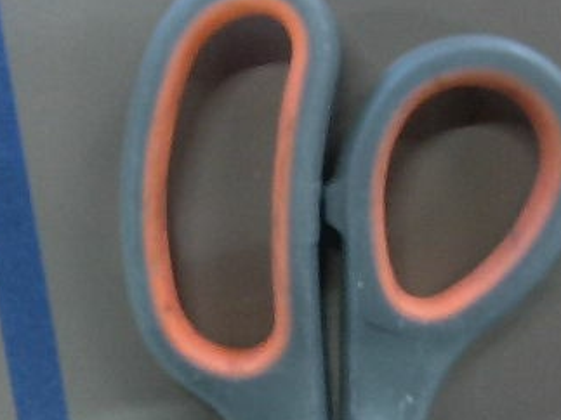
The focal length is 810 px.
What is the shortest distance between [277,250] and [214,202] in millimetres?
17

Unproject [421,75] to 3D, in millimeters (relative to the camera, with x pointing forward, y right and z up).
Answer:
(133, 23, 22)

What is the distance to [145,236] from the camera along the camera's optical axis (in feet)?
0.47

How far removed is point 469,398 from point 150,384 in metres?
0.06

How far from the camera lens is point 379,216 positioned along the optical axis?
13.7 centimetres

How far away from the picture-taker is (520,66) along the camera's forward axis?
134 millimetres

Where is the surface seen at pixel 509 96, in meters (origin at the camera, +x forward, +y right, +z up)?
(0.138, 0.039, 0.019)

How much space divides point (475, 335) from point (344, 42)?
0.183 feet

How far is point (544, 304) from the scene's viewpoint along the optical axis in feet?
0.48

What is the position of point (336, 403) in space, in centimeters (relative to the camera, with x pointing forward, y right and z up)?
(14.5, 1.0, -3.5)

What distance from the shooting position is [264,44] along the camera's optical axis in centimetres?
14.4

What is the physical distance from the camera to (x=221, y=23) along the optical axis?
0.14m

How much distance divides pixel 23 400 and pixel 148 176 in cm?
5.0

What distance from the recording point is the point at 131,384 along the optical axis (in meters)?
0.15

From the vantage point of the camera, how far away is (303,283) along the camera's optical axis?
0.451ft

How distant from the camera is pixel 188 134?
0.15 m

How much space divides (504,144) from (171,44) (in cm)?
6.1
